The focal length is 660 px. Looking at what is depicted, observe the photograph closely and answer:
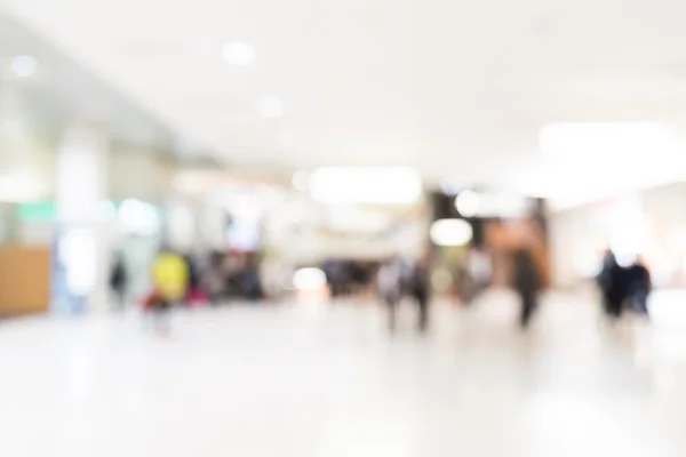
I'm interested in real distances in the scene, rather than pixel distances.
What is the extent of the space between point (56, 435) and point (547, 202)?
30117 mm

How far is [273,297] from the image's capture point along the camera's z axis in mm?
21688

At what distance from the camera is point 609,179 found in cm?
2228

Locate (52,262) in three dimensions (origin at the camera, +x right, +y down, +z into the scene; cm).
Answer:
(-714, 83, 1619)

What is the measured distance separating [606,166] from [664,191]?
15.8ft

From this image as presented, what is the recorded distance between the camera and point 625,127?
1434cm

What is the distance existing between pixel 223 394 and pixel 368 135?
1078 cm

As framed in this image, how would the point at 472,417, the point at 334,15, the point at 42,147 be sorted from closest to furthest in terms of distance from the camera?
1. the point at 472,417
2. the point at 334,15
3. the point at 42,147

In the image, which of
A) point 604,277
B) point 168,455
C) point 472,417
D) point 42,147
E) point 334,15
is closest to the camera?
point 168,455

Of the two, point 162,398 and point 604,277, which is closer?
point 162,398

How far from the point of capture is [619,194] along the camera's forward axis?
25125mm

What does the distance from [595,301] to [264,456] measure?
2165 centimetres

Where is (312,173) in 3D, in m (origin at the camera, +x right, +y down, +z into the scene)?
(-1.03, -1.88, 22.34)

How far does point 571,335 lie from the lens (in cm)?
1160

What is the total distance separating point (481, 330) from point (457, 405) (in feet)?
24.2

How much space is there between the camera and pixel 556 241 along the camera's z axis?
105ft

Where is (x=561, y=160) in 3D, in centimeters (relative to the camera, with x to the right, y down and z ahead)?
(633, -197, 1908)

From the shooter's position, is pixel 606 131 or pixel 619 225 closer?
pixel 606 131

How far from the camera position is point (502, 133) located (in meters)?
15.2

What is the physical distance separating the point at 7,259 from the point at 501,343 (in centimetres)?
1121

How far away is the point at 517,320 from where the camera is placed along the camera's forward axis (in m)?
14.9

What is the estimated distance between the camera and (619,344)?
10.1 metres

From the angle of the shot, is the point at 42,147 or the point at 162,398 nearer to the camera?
the point at 162,398
